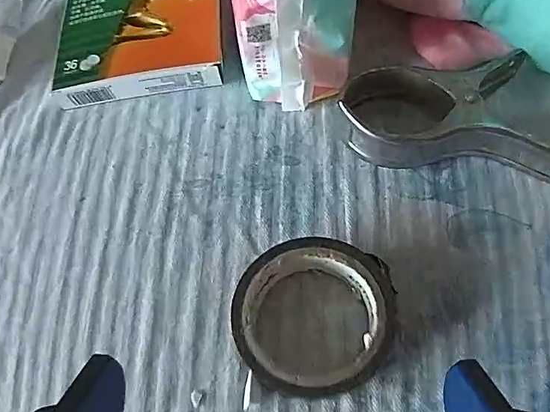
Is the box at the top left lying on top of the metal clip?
No, the box is lying apart from the metal clip.
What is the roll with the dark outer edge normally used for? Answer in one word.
Taping
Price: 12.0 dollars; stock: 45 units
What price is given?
The price given is 12.0 dollars.
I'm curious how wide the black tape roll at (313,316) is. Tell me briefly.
In reality, the black tape roll at (313,316) is 5.5 centimeters wide.
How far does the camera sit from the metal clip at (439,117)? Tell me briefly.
The camera sees the metal clip at (439,117) at a depth of 18.7 centimeters.
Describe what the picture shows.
A roll of dark tape lies on a ridged, greyish surface, with a metal clip, an orange and green box and a colourful plastic packet behind it.
